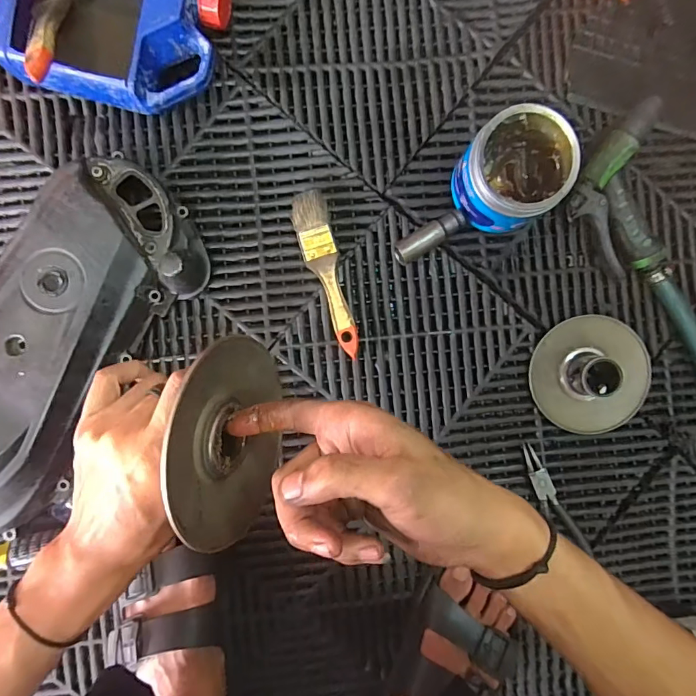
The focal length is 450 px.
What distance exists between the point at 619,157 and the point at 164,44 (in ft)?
1.496

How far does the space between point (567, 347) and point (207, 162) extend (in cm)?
43.8

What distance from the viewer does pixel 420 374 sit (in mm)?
488

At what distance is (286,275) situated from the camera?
0.483 metres

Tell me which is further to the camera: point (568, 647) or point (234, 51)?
point (234, 51)

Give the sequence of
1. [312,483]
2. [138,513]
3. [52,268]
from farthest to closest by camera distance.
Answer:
[52,268] > [138,513] > [312,483]

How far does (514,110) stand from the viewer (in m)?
0.409

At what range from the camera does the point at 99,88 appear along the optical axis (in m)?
0.418

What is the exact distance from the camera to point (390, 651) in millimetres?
490

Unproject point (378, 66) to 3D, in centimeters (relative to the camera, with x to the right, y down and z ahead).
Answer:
(3.4, -30.8, 48.8)

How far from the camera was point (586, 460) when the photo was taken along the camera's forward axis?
495 millimetres

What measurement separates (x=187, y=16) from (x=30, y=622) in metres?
0.496

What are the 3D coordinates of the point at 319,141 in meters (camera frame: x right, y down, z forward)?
(-0.030, -0.223, 0.482)

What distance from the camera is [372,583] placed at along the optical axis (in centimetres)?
48.9

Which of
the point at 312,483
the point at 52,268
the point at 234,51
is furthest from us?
the point at 234,51

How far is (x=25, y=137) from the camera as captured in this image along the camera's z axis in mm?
463

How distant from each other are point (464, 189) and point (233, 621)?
0.511m

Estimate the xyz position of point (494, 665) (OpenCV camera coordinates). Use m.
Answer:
(0.146, 0.315, 0.444)

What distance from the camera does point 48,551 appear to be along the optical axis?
0.866 ft

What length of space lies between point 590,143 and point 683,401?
30.4cm

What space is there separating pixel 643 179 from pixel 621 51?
0.139m

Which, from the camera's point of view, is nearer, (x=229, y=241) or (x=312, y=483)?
(x=312, y=483)
